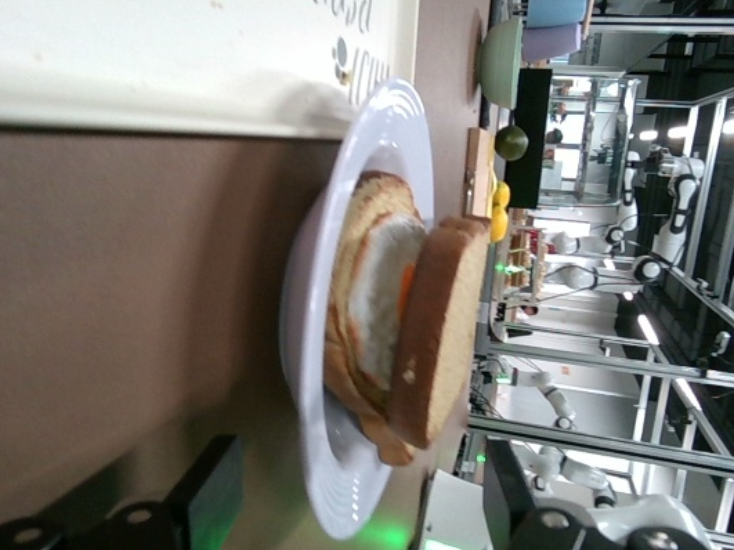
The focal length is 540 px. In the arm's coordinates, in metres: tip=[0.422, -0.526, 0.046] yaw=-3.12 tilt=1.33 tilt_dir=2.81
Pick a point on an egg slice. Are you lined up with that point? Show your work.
Egg slice: pixel (394, 241)
Where the gripper would land, going straight down: (204, 446)
Error right in the image ≈ 0.123 m
Error up in the image ≈ 0.028 m
Image right, in the arm's axes = (cos(yaw), sin(yaw)) = (cos(-3.12), sin(-3.12)) = (-1.000, -0.022)
Image up, in the arm's axes = (-sin(yaw), cos(yaw)) = (0.022, -1.000)
Move = error right × image right + error up × image up = 0.123 × (-1.000, -0.022) + 0.028 × (0.022, -1.000) = (-0.122, -0.031) m
Target = tip + move = (0.422, -0.526) + (-0.122, -0.031) = (0.300, -0.557) m
Length of the move = √((-0.122)² + (-0.031)²) = 0.126 m
Lined up (within 0.02 m)? 0.126 ≥ 0.02, so no
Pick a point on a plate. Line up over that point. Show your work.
Plate: pixel (387, 137)
Where the gripper would land, going straight down: (204, 446)
Error right in the image ≈ 0.132 m
Error up in the image ≈ 0.077 m
Image right, in the arm's axes = (cos(yaw), sin(yaw)) = (cos(-3.12), sin(-3.12)) = (-1.000, -0.022)
Image up, in the arm's axes = (-sin(yaw), cos(yaw)) = (0.022, -1.000)
Move = error right × image right + error up × image up = 0.132 × (-1.000, -0.022) + 0.077 × (0.022, -1.000) = (-0.130, -0.080) m
Target = tip + move = (0.422, -0.526) + (-0.130, -0.080) = (0.292, -0.606) m
Length of the move = √((-0.130)² + (-0.080)²) = 0.153 m
Lined up before the move (within 0.02 m)? 0.153 ≥ 0.02, so no
